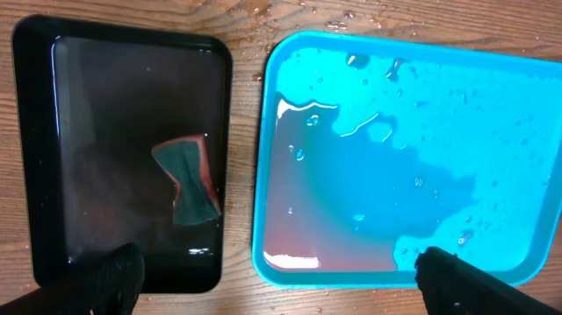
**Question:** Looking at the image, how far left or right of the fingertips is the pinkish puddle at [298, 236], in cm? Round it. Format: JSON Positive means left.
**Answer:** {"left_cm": -2}

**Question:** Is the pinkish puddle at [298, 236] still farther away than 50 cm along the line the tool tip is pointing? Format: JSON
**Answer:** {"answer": false}

